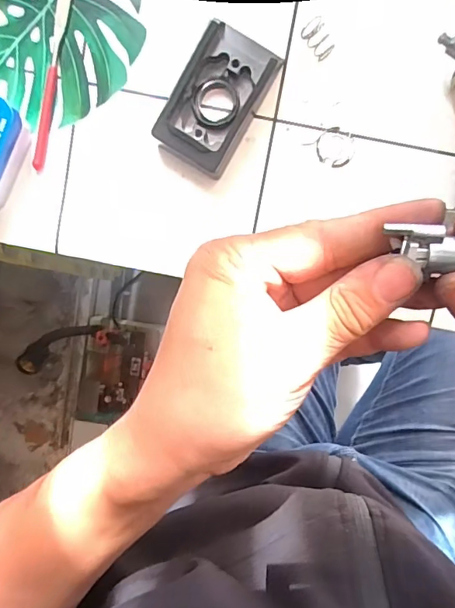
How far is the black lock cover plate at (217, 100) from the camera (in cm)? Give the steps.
Endpoints: (251, 39), (183, 161)
Physical size ≈ 8.1 cm
Size in pixels = √((251 - 183)² + (161 - 39)²) = 140 px
Focal length ≈ 440 px
Distance = focal length · physical size / size in pixels = 440 · 8.1 / 140 = 25.5 cm
